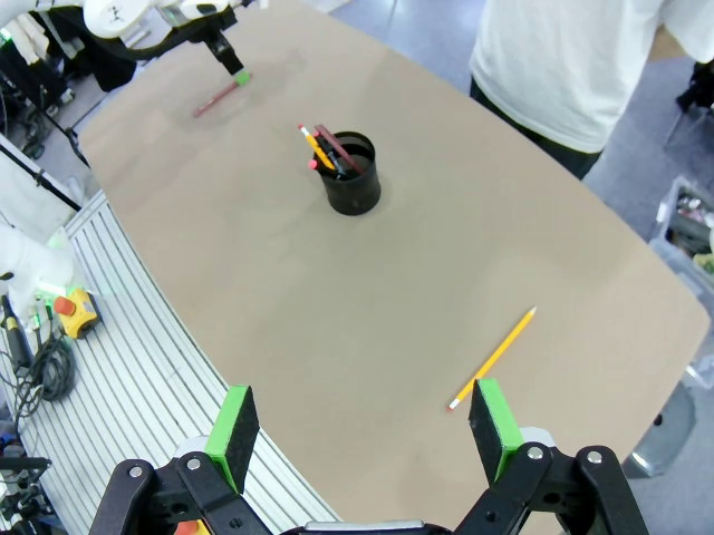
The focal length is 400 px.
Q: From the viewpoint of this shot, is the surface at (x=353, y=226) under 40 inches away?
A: yes
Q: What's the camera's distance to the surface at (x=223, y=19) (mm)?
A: 537 millimetres
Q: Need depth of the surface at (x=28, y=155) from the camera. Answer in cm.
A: 203.0 centimetres
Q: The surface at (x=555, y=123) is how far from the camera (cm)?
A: 67.5 centimetres
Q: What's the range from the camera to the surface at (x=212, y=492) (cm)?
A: 8.8 centimetres
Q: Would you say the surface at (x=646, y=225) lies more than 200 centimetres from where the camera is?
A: no
